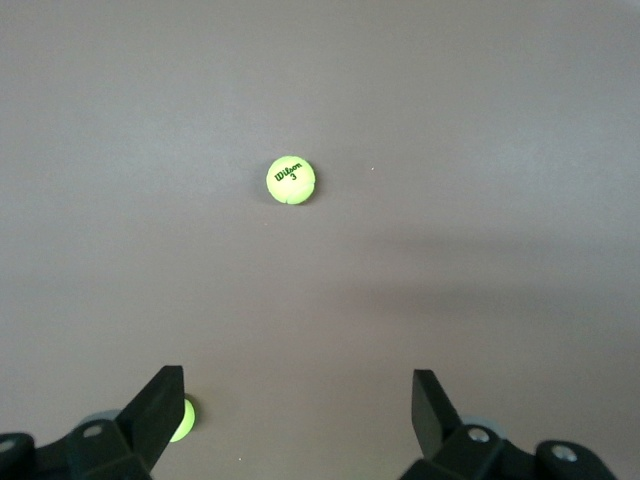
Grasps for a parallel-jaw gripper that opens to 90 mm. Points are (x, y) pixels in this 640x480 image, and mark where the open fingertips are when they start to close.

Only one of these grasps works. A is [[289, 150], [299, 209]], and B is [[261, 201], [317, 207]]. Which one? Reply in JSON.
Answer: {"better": "A", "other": "slips"}

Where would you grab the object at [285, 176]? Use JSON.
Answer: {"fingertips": [[283, 209], [300, 151]]}

